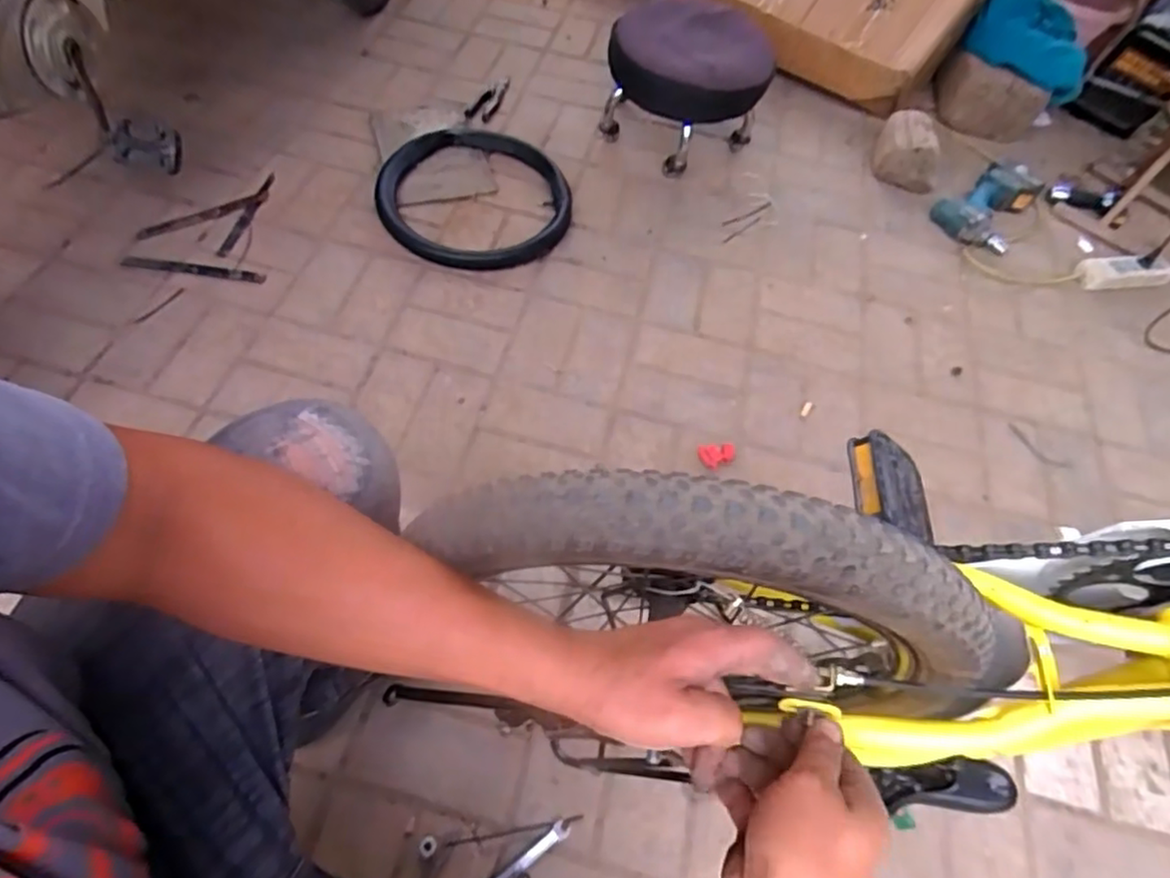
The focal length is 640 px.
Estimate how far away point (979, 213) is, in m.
1.287
